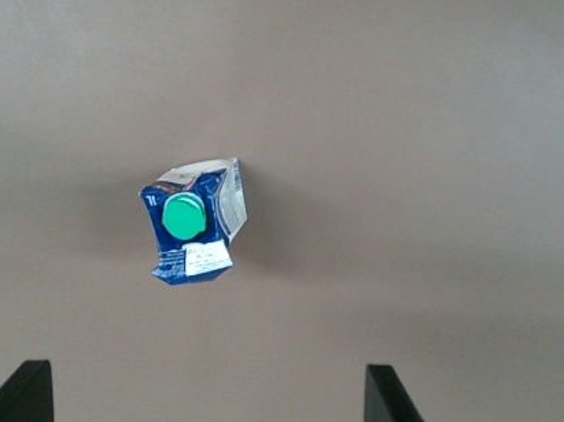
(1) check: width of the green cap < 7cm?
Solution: yes
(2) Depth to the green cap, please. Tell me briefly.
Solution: It's 40.8cm away.
